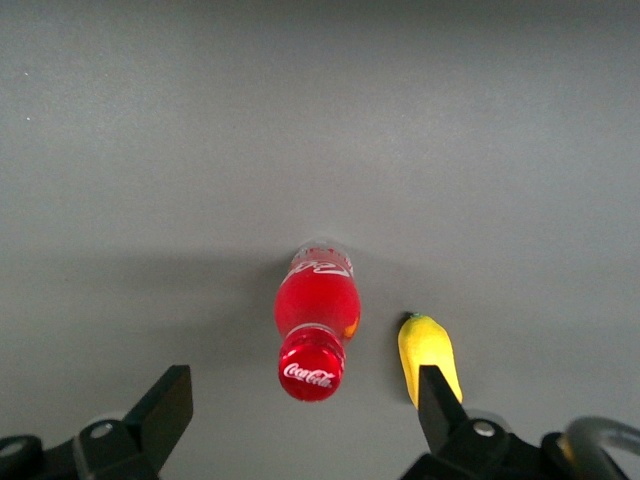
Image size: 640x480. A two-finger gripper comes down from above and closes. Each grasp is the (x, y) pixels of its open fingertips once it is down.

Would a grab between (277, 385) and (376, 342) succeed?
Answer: Yes

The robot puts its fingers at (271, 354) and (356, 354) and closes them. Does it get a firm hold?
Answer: Yes

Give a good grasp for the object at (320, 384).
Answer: [[261, 325], [367, 334]]

